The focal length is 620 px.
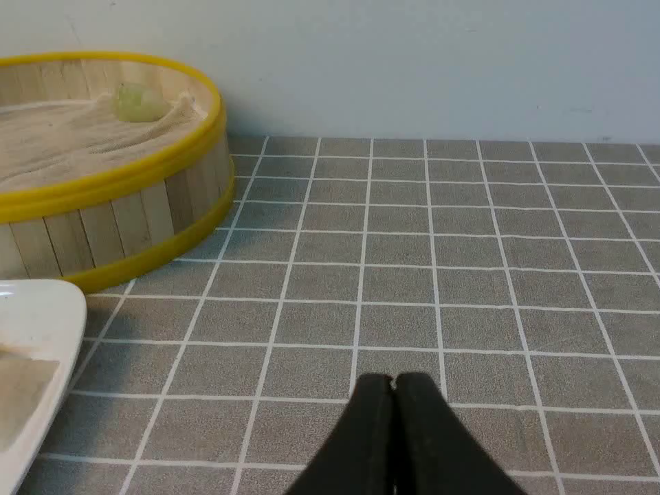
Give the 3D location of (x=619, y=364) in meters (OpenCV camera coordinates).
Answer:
(0.154, 0.062, 0.325)

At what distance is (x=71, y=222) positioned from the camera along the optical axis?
0.341 meters

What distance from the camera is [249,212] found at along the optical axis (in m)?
0.457

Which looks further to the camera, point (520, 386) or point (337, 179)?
point (337, 179)

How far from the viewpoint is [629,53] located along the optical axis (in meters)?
0.505

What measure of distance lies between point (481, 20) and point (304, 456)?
1.237ft

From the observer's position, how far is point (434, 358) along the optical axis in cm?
33.0

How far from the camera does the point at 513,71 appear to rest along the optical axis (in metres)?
0.523

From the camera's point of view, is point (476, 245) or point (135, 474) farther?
point (476, 245)

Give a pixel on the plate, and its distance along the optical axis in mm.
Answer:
(23, 317), 340 mm

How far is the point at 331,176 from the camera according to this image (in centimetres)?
50.3

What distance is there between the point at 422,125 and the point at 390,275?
0.213 meters

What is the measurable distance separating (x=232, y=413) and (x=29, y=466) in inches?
3.44

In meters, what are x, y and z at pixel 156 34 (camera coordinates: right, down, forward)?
(-0.142, -0.175, 0.524)

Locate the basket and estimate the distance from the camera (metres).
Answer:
(93, 227), 0.348 metres

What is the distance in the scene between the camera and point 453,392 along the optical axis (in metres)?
0.310

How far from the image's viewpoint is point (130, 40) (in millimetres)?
530

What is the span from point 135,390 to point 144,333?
4.3 cm

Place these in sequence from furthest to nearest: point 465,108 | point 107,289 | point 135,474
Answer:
1. point 465,108
2. point 107,289
3. point 135,474
